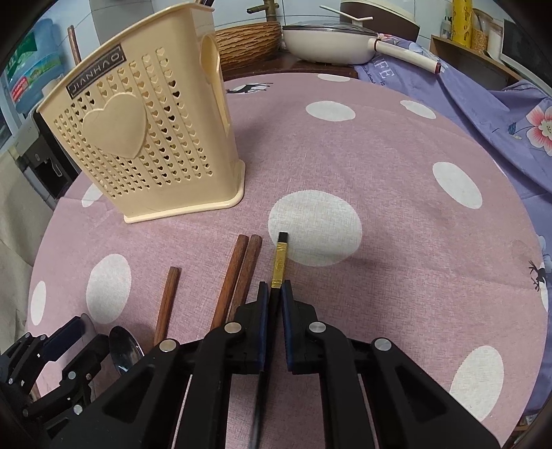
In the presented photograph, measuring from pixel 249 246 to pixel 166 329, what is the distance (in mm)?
84

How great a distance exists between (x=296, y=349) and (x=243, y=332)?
0.021 meters

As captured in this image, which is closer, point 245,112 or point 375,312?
point 375,312

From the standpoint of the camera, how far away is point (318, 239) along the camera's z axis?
0.147 metres

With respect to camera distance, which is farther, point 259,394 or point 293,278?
point 293,278

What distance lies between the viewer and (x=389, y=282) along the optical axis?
0.404 ft

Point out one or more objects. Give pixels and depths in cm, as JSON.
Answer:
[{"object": "black chopstick", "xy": [280, 263], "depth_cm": 13.5}, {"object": "pink cloth", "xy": [396, 166], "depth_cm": 18.2}]

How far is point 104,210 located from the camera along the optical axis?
200 millimetres

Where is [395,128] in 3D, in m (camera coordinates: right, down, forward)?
(0.158, -0.138, 0.224)

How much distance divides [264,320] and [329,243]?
0.079 meters

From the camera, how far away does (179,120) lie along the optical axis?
0.103 meters

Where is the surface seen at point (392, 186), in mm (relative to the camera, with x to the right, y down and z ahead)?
(105, -42, 168)

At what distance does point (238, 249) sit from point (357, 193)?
0.350 ft

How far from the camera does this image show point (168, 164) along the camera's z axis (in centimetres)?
13.3

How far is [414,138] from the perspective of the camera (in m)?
0.210

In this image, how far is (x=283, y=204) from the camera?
6.61 inches

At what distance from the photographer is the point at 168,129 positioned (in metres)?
0.106

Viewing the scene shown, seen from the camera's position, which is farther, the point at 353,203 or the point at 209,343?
the point at 353,203
